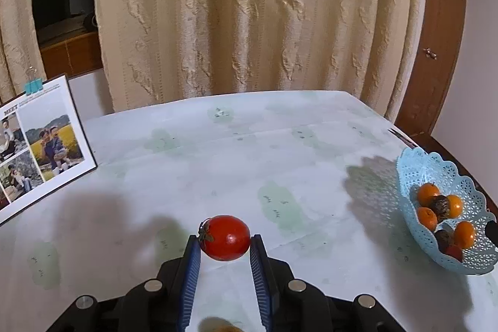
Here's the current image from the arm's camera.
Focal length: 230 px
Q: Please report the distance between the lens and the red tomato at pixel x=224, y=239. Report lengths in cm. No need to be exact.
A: About 12 cm.
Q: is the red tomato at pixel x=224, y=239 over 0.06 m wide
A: no
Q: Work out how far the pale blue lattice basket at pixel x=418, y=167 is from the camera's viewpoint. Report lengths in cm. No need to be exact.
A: The depth is 26 cm.
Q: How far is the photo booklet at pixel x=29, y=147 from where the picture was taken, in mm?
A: Roughly 218 mm.
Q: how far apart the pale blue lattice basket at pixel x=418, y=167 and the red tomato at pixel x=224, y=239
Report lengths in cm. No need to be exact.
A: 33 cm
